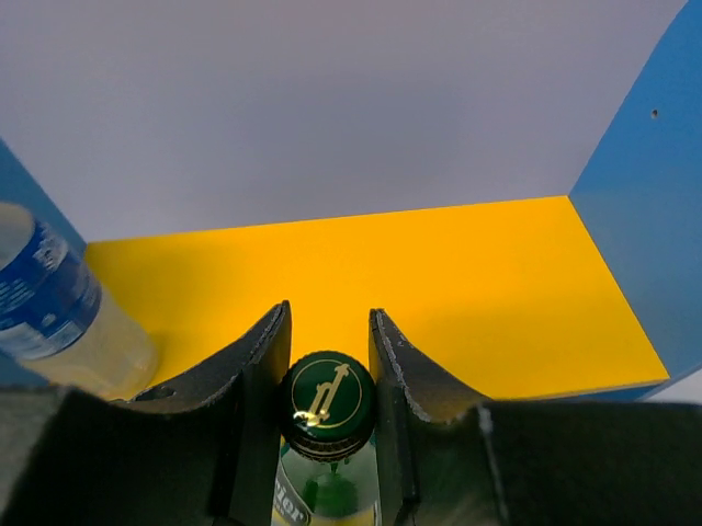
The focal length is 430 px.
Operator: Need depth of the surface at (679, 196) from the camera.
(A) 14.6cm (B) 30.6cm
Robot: B
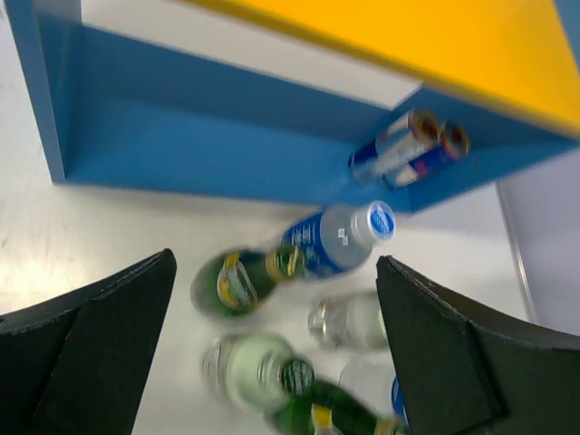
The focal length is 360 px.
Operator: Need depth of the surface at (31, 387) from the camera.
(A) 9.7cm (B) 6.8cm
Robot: B
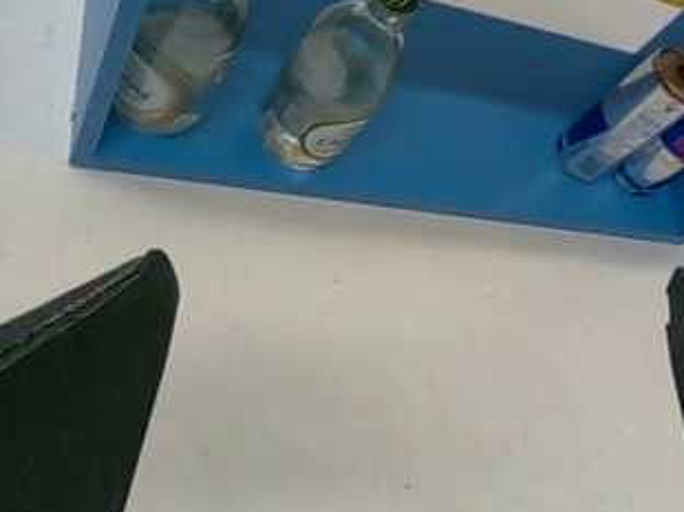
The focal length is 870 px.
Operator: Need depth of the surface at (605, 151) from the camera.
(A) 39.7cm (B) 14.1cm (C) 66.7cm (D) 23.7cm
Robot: C
